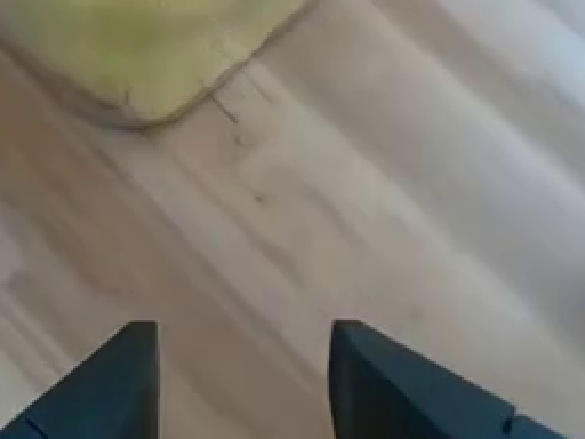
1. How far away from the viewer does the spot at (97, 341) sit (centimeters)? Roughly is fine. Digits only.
20
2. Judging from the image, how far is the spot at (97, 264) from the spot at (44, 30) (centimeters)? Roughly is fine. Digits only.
7
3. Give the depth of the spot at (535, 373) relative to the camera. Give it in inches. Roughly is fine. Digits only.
9
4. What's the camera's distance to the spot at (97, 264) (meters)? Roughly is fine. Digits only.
0.21
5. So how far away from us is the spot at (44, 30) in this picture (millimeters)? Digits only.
206
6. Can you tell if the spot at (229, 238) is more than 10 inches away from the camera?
no
